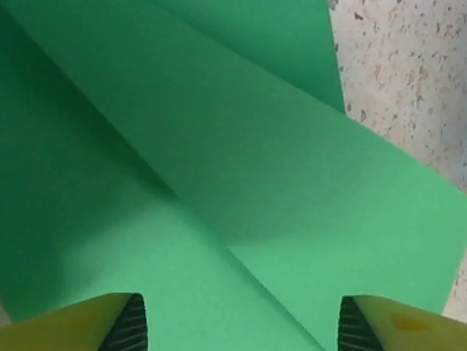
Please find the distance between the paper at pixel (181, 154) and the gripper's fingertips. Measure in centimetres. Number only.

3.2

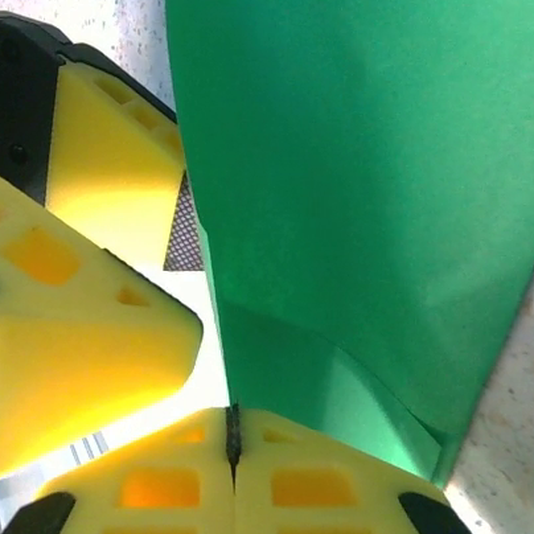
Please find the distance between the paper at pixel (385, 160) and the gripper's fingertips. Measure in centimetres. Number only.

5.6

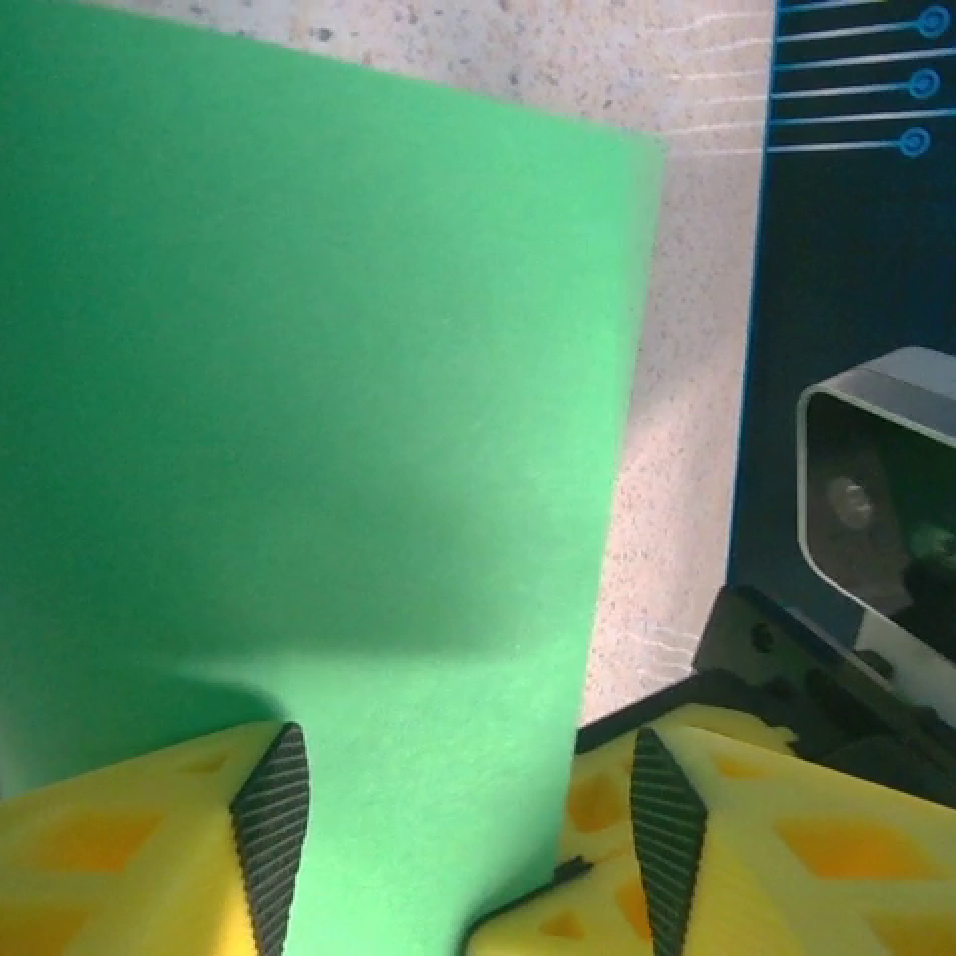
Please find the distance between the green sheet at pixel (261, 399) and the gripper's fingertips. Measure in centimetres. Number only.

4.9

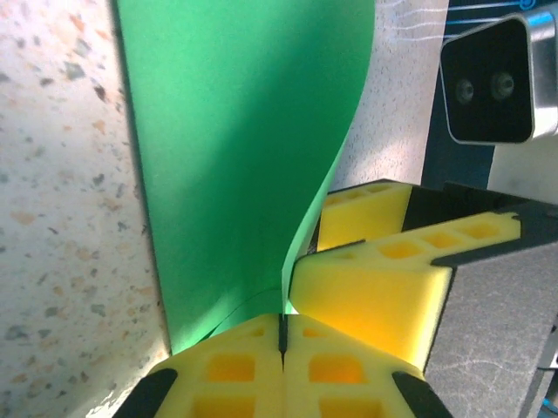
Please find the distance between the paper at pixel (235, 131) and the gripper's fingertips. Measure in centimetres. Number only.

5.7

